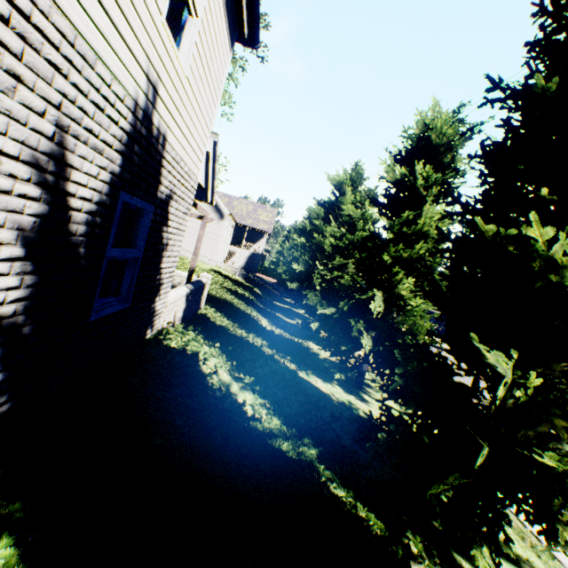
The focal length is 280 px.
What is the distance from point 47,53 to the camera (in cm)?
192

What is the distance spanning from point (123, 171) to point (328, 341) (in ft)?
28.9

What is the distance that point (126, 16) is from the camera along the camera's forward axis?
2.58m

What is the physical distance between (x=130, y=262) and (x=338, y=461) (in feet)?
15.5

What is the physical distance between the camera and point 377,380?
1221 cm

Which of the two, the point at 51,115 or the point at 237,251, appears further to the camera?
the point at 237,251

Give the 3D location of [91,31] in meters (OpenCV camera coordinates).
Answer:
(-1.52, -1.99, 2.24)

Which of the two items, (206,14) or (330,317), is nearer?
(206,14)

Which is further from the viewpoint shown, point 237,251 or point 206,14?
point 237,251

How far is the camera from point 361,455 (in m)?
5.96

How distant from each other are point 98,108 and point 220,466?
4.02 metres

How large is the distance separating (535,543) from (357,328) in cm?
563

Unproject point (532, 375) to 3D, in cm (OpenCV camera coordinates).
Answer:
(336, 124, 383)

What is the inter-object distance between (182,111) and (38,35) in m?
2.76

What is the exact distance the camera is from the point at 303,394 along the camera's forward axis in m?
7.60

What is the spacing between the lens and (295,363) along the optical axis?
1044 cm

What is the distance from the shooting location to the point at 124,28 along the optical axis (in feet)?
8.54

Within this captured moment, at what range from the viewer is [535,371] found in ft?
13.0

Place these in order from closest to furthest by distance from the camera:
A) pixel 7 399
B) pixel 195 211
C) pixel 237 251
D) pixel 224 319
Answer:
pixel 7 399 < pixel 224 319 < pixel 195 211 < pixel 237 251

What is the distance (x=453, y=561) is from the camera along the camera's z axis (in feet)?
13.4

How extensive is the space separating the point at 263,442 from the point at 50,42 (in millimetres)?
4977

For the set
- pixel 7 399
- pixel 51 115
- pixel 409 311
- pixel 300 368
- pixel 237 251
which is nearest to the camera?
pixel 51 115

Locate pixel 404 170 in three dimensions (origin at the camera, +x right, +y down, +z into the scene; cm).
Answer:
(388, -365, 917)
